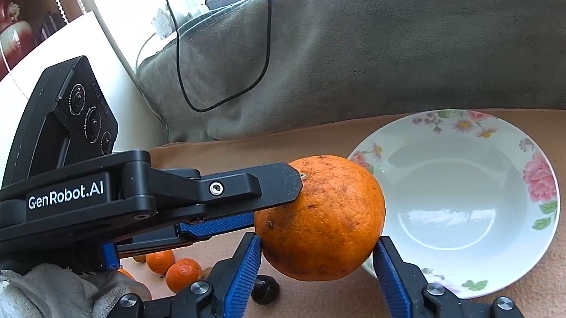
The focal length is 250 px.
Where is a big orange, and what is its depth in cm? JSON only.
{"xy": [318, 237], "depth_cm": 10.9}
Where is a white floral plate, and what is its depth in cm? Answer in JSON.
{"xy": [470, 191], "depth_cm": 17.6}
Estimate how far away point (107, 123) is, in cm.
12.8
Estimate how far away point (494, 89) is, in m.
0.20
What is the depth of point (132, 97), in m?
0.39
